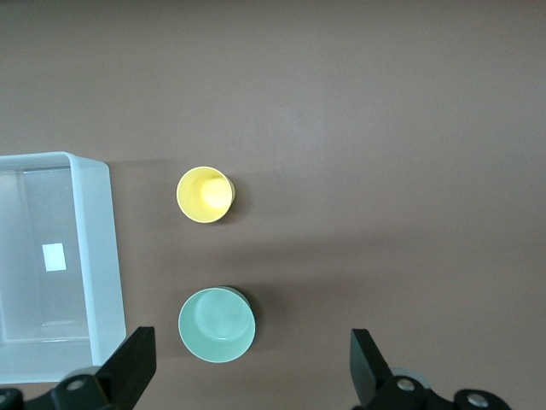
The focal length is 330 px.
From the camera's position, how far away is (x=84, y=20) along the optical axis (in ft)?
1.678

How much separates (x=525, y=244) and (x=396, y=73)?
1.109 ft

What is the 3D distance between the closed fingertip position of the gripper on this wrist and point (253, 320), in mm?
369

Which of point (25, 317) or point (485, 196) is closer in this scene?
point (485, 196)

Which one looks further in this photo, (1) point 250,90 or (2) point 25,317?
(2) point 25,317

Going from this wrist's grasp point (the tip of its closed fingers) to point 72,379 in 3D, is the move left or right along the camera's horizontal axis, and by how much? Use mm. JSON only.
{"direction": "left", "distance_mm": 54}

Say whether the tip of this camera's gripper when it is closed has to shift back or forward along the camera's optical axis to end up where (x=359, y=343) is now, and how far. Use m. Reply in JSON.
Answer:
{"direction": "back", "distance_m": 0.031}

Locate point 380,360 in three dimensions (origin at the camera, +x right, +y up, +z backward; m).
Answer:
(0.038, -0.055, -0.119)

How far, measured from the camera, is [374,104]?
0.505 m

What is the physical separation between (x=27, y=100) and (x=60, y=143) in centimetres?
8.6

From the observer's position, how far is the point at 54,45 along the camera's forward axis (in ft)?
1.700

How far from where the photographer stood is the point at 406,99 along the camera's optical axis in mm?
501

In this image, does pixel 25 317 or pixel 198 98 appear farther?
pixel 25 317

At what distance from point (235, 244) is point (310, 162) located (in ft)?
0.592

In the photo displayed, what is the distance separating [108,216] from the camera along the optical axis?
0.533m

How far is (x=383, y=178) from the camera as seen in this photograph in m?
0.517

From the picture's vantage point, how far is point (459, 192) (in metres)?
0.514

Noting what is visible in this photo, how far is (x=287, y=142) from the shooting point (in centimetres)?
52.0

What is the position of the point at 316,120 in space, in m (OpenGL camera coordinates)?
(0.063, 0.136, -0.514)

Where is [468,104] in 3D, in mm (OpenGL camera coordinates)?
(293, 158, -498)

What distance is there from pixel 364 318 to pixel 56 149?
0.579 metres

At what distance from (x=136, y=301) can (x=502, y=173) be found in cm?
63.2

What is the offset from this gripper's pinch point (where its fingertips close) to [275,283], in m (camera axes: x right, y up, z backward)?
(0.011, -0.061, -0.386)

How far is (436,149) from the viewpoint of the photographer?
0.509 metres

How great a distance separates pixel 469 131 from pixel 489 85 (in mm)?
71
